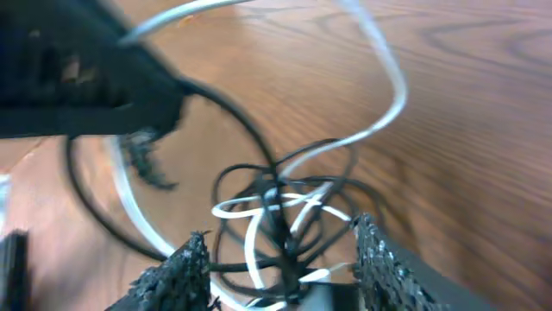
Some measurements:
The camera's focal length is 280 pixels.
The point at [17, 85] and the point at [210, 85]: how much farther off is the second one in centimetres? A rough figure will do. Write numbers in words.
=> forty-six centimetres
in the picture how much farther away the point at [232, 256] is than the point at [17, 104]
Measure in centimetres. A rough figure will do. Write numbers in words.
=> twenty-one centimetres
For my depth test, please say which of the point at [352, 65] and the point at [58, 118] is the farther object.
=> the point at [352, 65]
Work out how far the point at [422, 218] is from the camera's viewpoint. Measure in centimetres. A rough figure will do. Write numbers in words.
=> twenty-three centimetres
Taking depth into account, what's the distance between the point at [422, 218] and the point at [232, 256] in centimetres? A rough figure will do. Write numbers in words.
=> eighteen centimetres
What is the direct line distance between the point at [17, 85] and the point at [352, 65] in centimetres? A rough figure will do. Write numbers in words.
=> thirty-seven centimetres
